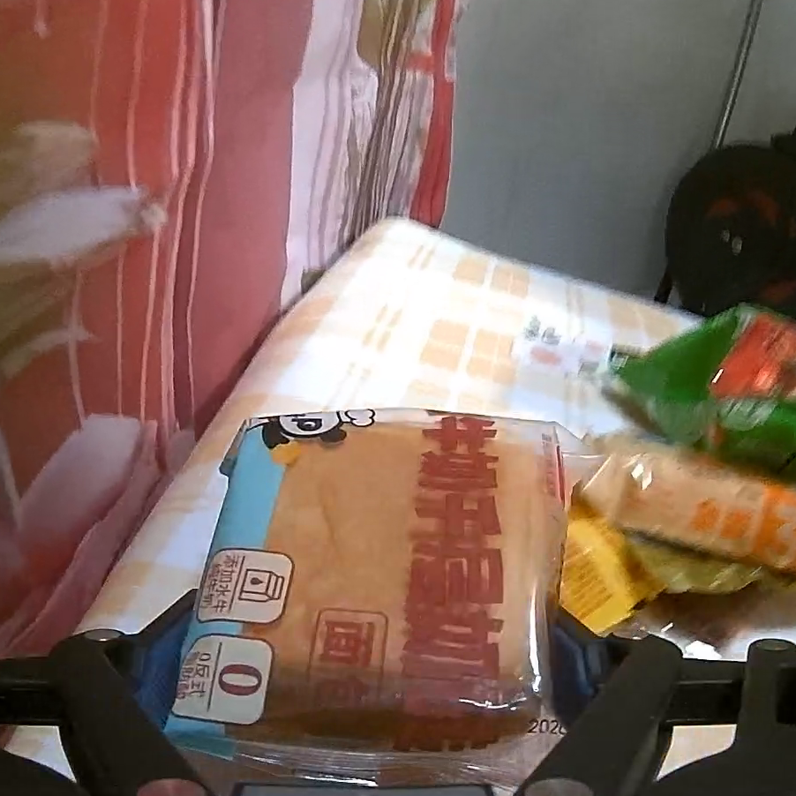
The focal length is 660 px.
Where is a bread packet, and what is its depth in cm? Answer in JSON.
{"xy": [380, 574], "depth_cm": 12.3}
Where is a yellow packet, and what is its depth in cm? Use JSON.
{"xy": [601, 581], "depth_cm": 22.3}
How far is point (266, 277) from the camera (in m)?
0.380
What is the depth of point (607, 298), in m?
0.431
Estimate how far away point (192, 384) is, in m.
0.329
